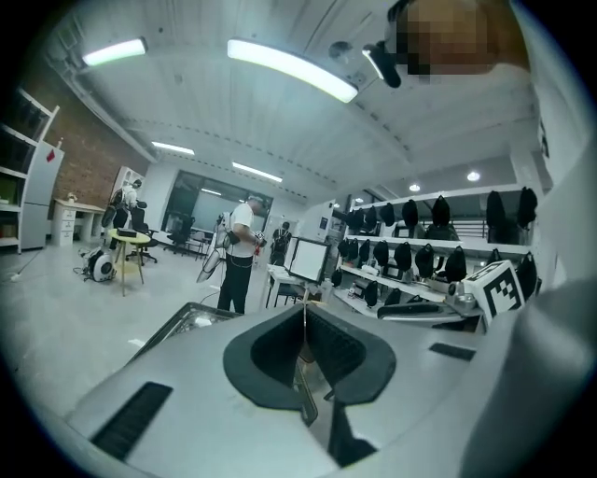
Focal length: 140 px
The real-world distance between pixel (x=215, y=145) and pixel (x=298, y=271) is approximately 298.9 centimeters.
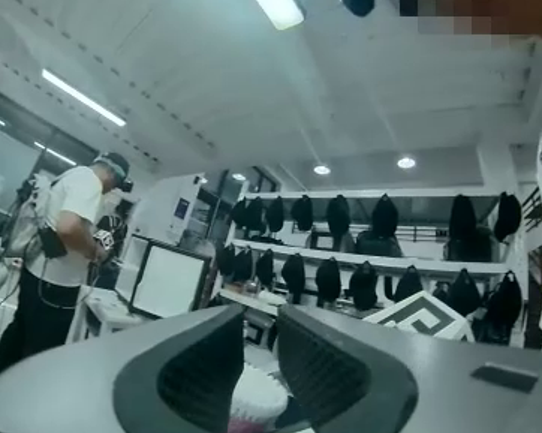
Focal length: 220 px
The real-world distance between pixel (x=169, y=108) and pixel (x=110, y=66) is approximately 89.6 centimeters.
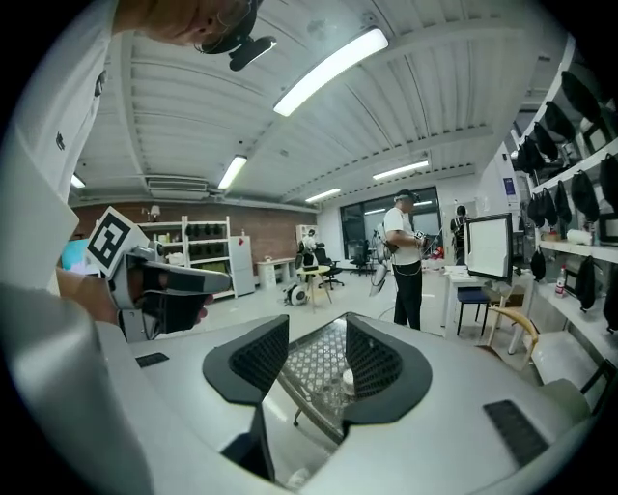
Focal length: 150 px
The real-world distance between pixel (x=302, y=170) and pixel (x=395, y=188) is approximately 293.6 centimeters.
